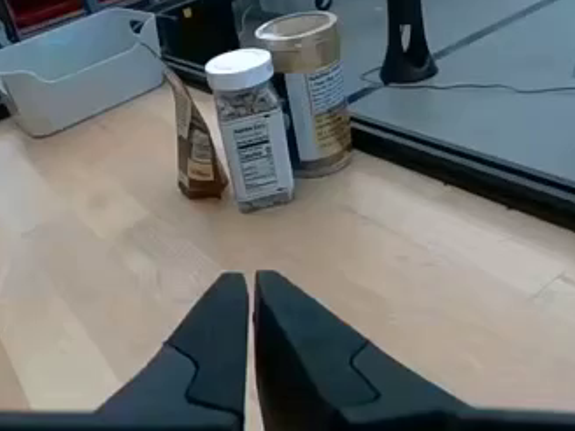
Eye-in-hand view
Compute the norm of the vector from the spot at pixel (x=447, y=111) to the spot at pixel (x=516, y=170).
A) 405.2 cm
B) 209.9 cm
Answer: B
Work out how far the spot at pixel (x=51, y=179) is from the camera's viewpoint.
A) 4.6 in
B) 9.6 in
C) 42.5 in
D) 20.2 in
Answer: D
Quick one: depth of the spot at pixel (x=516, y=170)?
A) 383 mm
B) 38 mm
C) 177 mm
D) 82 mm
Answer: A
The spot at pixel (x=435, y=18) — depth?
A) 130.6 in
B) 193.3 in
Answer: A
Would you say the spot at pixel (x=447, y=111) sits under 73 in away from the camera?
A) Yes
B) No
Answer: B
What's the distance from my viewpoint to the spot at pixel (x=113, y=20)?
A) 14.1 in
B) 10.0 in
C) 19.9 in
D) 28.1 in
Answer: D
